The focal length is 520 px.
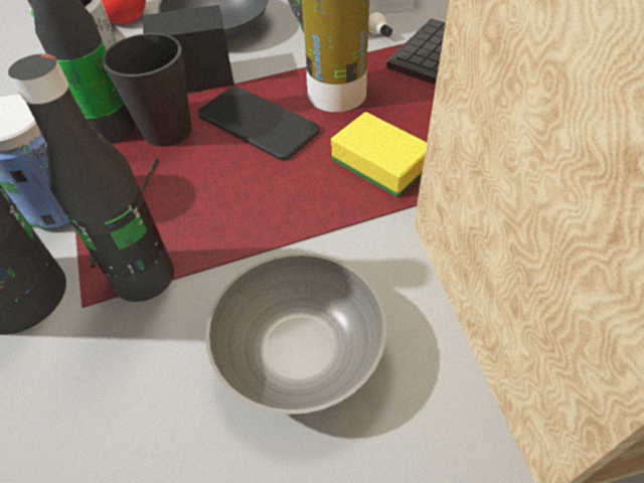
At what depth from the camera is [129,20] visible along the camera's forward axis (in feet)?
2.64

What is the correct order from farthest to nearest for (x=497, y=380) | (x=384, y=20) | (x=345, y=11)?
(x=384, y=20) → (x=345, y=11) → (x=497, y=380)

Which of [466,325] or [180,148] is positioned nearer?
[466,325]

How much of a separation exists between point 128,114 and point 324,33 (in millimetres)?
256

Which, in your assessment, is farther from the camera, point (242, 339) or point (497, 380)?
point (242, 339)

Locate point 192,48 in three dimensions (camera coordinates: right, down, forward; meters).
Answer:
(-0.161, -0.241, 0.650)

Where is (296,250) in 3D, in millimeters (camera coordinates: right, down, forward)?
(-26, 9, 526)

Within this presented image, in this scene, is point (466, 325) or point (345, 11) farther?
point (345, 11)

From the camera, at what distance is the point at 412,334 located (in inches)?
18.19

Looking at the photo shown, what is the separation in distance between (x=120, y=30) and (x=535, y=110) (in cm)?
72.5

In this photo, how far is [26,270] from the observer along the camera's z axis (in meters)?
0.45

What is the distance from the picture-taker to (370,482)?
387mm

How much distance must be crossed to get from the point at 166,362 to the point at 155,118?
0.934 feet

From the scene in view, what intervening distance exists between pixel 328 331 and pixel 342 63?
321 mm

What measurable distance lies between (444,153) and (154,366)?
30.5 centimetres

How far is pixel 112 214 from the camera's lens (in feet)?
1.32

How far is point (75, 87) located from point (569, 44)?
1.674ft

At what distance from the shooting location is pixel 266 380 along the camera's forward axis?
43.3 cm

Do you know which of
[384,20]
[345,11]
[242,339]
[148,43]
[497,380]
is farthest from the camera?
[384,20]

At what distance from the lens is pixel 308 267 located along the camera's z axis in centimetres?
47.3

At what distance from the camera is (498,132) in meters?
0.33

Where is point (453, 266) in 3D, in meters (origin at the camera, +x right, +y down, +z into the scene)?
(0.115, 0.022, 0.454)

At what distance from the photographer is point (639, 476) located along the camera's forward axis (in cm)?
38.3
